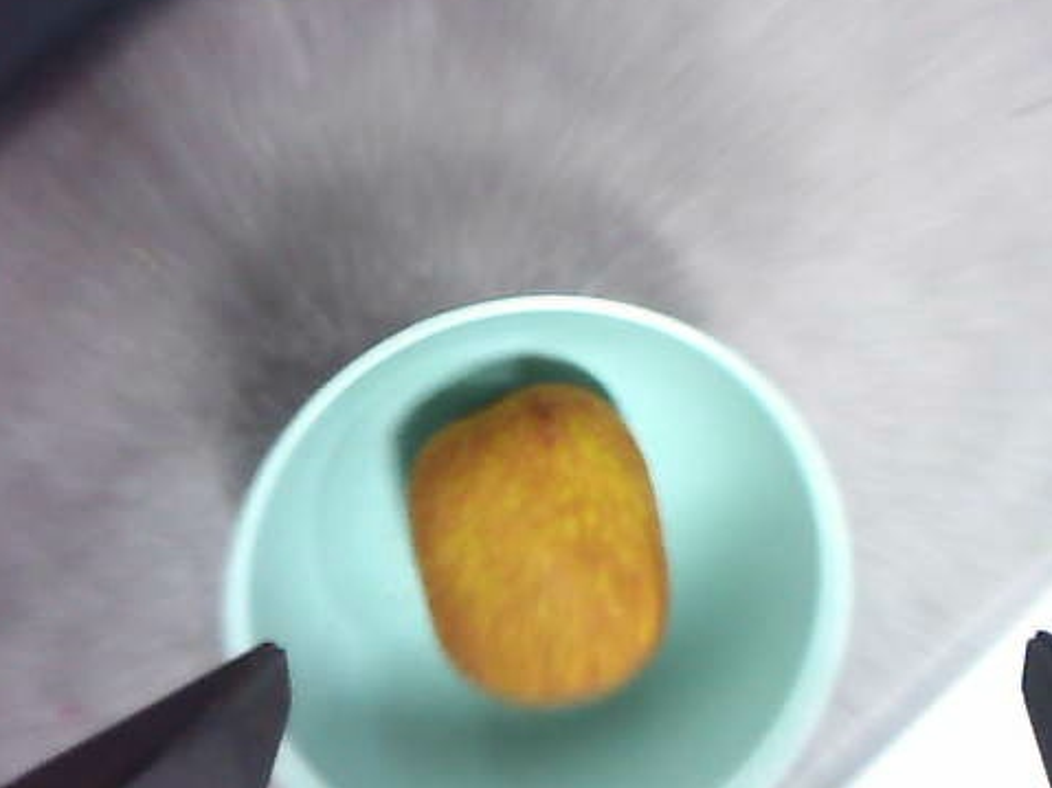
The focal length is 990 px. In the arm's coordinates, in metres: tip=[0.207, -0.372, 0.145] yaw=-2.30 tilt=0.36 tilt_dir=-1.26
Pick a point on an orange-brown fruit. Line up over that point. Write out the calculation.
Orange-brown fruit: at (539, 545)
Going straight down, the gripper lands at: (588, 549)
Gap right in the picture ≈ -0.010 m
Gap up in the picture ≈ 0.002 m
Picture right, in the arm's axes = (cos(yaw), sin(yaw)) = (cos(-2.30), sin(-2.30)) = (-0.666, -0.746)
Picture up, in the arm's axes = (-sin(yaw), cos(yaw)) = (0.746, -0.666)
Move = gap right * picture right + gap up * picture up = -0.010 * (-0.666, -0.746) + 0.002 * (0.746, -0.666) = (0.008, 0.006) m
Target = tip + move = (0.207, -0.372) + (0.008, 0.006) = (0.215, -0.366) m
Length of the move = sqrt(0.008^2 + 0.006^2) = 0.010 m
Lined up before moving (within 0.02 m)? 0.010 < 0.02, so yes
